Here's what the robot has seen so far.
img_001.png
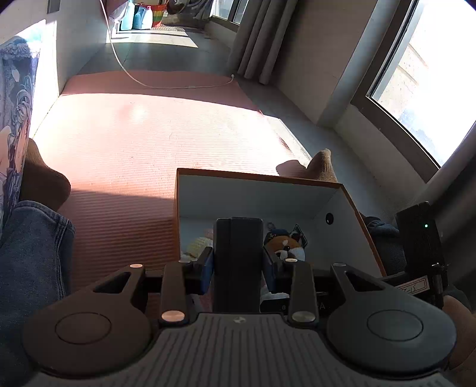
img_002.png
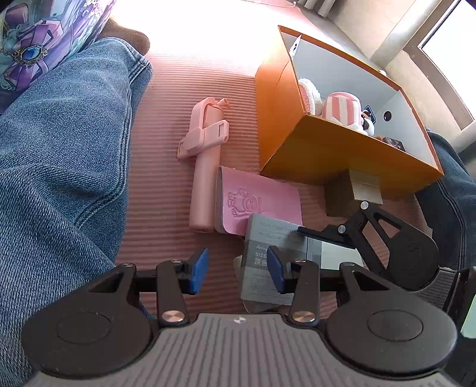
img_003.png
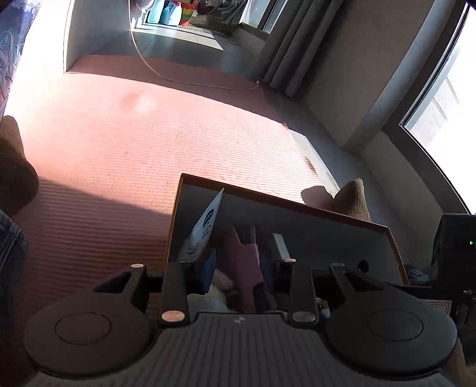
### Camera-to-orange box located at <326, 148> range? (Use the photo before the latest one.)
Looks like 230 mm.

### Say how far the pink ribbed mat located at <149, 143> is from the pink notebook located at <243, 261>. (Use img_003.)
Close to 296 mm.

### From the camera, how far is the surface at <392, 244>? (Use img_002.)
About 140 mm.

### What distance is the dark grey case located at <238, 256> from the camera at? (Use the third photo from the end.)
Somewhere near 132 mm.

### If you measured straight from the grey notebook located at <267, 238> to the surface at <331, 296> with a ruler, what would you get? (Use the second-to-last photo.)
It comes to 134 mm.

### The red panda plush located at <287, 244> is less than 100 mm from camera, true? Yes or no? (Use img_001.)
no

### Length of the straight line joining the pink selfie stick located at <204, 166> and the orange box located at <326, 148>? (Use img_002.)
My estimate is 140 mm.

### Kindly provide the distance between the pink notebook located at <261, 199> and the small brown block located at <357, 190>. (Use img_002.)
Somewhere around 128 mm.

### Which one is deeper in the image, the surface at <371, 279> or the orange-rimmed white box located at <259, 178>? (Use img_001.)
The orange-rimmed white box located at <259, 178> lies farther out.

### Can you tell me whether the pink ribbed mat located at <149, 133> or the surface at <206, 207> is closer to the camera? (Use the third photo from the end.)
Going with the surface at <206, 207>.

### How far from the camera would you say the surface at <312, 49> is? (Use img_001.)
Maybe 760 mm.

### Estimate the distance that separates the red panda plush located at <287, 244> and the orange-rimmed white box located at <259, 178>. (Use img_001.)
Approximately 109 mm.

